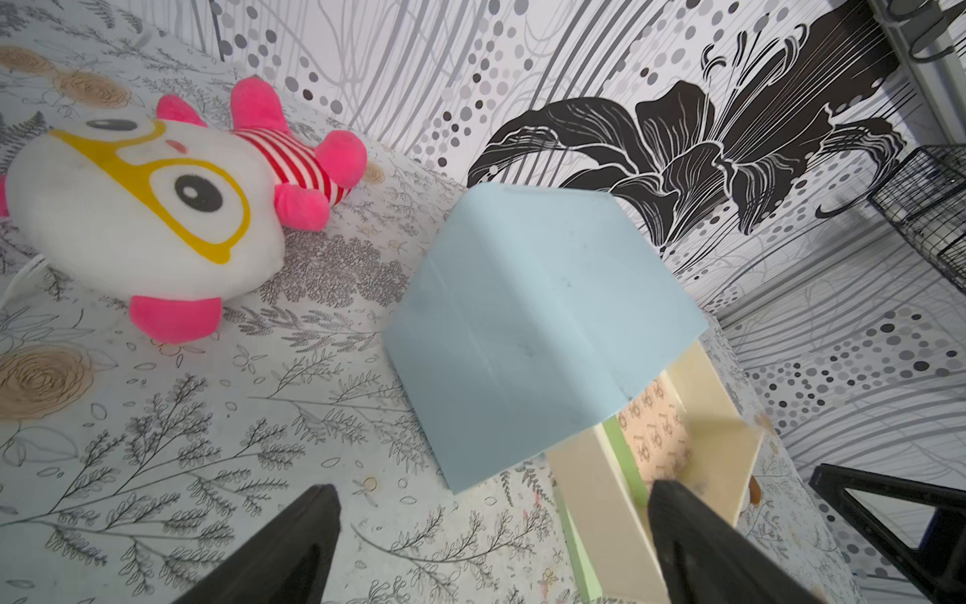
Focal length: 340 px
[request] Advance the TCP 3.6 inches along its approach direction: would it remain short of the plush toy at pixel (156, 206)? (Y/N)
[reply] Y
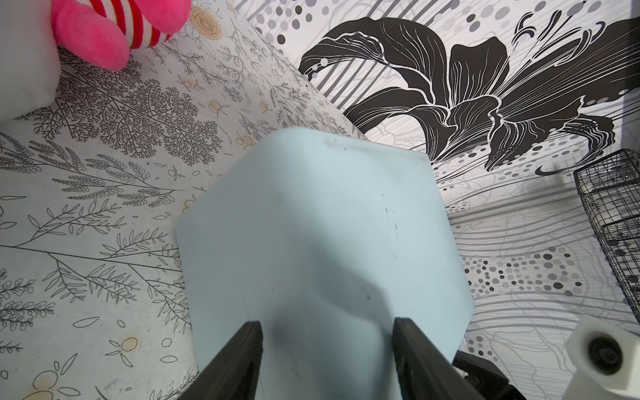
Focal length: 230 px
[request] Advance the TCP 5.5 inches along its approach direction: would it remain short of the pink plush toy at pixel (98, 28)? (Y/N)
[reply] N
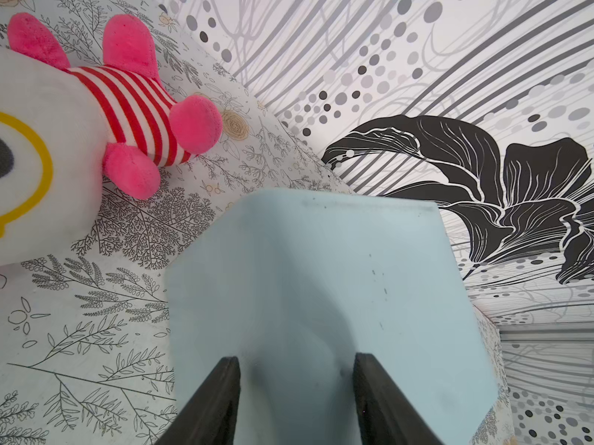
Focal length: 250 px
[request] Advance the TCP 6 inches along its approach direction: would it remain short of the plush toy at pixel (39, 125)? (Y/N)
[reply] N
